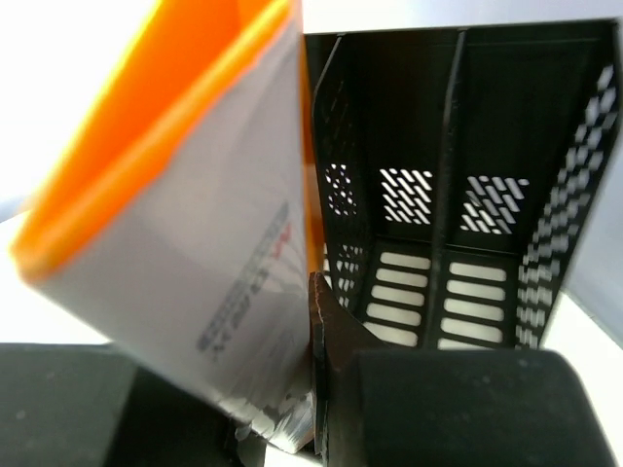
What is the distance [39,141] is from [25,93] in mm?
85

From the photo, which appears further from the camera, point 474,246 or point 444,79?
point 474,246

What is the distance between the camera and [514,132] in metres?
0.286

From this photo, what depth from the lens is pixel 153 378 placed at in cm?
3.8

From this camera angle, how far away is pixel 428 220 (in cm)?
41.6

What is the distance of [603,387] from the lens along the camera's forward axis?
34.8cm

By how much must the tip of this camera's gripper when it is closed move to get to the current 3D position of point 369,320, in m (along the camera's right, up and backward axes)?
(0.071, -0.075, -0.280)

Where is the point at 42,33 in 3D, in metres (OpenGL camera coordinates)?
(-0.388, 0.296, -0.543)

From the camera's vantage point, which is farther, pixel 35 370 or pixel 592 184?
pixel 592 184

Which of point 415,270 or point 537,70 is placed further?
point 415,270

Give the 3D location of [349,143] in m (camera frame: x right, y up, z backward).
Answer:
(0.031, 0.079, -0.315)

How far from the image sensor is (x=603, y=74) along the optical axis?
21.9 cm

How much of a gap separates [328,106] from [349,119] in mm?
45

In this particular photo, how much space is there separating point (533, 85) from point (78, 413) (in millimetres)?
301

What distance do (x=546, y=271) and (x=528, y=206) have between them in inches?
3.39

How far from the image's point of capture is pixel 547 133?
27.8cm

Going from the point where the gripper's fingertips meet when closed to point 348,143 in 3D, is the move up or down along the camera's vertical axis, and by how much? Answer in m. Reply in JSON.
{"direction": "up", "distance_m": 0.095}

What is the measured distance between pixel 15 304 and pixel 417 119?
24.62 inches

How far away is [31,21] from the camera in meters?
0.530

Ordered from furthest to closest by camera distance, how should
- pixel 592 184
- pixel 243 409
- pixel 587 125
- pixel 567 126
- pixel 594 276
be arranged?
pixel 594 276
pixel 567 126
pixel 587 125
pixel 592 184
pixel 243 409

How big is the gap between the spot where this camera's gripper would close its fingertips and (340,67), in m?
0.182

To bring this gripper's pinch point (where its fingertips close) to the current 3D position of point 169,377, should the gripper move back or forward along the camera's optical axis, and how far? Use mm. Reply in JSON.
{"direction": "back", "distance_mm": 108}

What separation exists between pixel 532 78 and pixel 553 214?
0.104m

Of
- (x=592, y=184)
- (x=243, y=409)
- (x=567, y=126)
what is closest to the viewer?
(x=243, y=409)

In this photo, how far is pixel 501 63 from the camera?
0.248 m

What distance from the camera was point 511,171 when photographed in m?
0.321

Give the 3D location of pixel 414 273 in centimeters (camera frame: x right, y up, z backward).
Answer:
(12.1, -4.1, -45.0)
